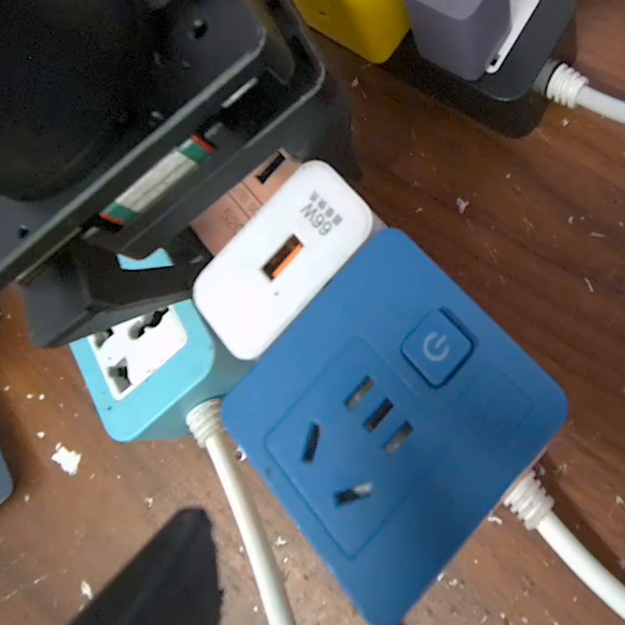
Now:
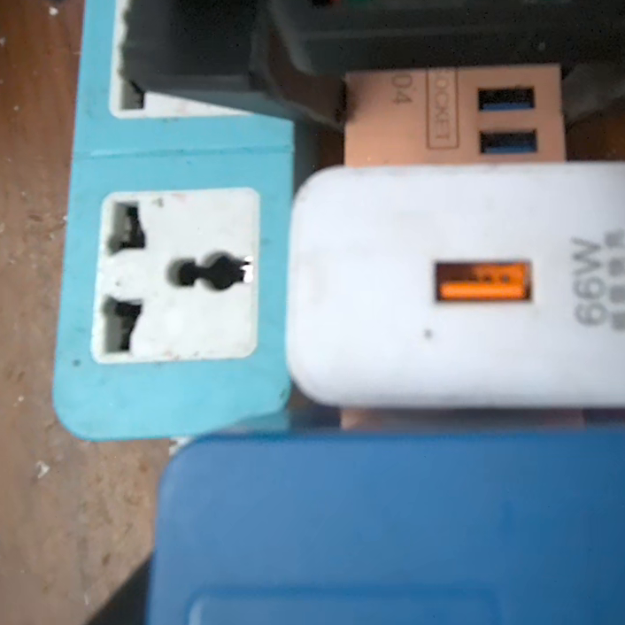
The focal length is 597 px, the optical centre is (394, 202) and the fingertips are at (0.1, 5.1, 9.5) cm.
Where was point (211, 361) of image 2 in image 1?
[169, 359]
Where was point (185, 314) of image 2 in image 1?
[147, 348]
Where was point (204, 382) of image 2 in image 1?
[172, 369]
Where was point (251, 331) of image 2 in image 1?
[178, 326]
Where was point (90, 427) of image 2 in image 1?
[134, 430]
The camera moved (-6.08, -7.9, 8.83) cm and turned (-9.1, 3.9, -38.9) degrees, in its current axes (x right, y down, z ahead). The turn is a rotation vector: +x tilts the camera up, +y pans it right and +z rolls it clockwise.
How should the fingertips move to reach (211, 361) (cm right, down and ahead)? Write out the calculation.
Match in image 1: (169, 359)
Lens distortion: small
Corrected for the turn = (169, 359) rotated by (9.1, -3.9, 38.9) degrees = (107, 79)
Shift in y = 79 - 361 = -282 px
Pixels from centre = 79 - 202 = -123 px
Depth = (focal length * move down - pixels from centre * move ahead) / shift = (597 * (-7.9) - (-123) * 8.83) / (-282) = (-4716.3 - (-1086.09)) / (-282) = -3630.21 / (-282) = 12.9 cm
Right of the camera ~ -4.0 cm
Down from the camera ~ 3.2 cm
Offset = (right, down, depth) - fingertips = (-4.0, 3.2, 12.9) - (0.1, 5.1, 9.5) = (-4.1, -1.9, 3.4) cm
Between the fingers? no
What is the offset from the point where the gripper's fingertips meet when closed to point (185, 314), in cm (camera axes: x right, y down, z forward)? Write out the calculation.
Match in image 1: (147, 348)
Lens distortion: small
Corrected for the turn = (147, 348) rotated by (9.1, -3.9, 38.9) degrees = (94, 56)
Shift in y = 56 - 314 = -258 px
Pixels from centre = 56 - 202 = -146 px
Depth = (focal length * move down - pixels from centre * move ahead) / shift = (597 * (-7.9) - (-146) * 8.83) / (-258) = (-4716.3 - (-1289.18)) / (-258) = -3427.12 / (-258) = 13.3 cm
Right of the camera ~ -4.7 cm
Down from the camera ~ 2.3 cm
Offset = (right, down, depth) - fingertips = (-4.7, 2.3, 13.3) - (0.1, 5.1, 9.5) = (-4.8, -2.8, 3.8) cm
Between the fingers? no
